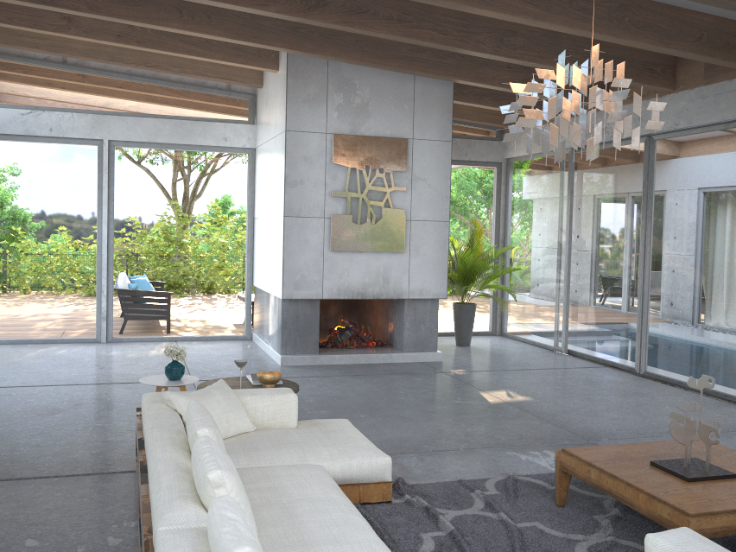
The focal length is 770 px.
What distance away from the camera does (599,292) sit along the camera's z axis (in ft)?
31.5

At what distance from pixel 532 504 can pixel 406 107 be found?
5.69m

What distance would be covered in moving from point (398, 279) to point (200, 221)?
3.10 m

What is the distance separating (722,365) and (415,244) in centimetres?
358

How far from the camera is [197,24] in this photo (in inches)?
303

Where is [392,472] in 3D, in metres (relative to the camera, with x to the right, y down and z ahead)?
(0.16, 1.28, 5.03)

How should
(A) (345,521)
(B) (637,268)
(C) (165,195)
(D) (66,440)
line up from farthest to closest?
(C) (165,195)
(B) (637,268)
(D) (66,440)
(A) (345,521)

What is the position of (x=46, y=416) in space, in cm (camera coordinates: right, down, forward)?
(-261, 114, 622)

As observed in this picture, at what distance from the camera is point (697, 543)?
8.73ft

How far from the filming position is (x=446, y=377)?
833cm

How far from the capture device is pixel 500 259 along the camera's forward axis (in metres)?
11.9

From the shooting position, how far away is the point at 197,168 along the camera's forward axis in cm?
1046

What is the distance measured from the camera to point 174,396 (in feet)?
14.7

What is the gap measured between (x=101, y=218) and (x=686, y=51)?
286 inches

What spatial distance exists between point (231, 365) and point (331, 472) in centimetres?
464

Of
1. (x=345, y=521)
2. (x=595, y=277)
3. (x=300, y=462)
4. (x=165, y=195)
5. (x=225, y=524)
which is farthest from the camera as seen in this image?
(x=165, y=195)

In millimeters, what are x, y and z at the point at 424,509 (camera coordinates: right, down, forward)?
(319, 1315, 4337)

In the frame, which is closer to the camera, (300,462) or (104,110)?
(300,462)

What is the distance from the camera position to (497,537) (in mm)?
3966

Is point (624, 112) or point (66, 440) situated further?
point (66, 440)

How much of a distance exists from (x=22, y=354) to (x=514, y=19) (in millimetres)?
6741

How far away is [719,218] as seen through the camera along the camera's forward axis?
768 cm

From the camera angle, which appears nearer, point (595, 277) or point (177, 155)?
point (595, 277)
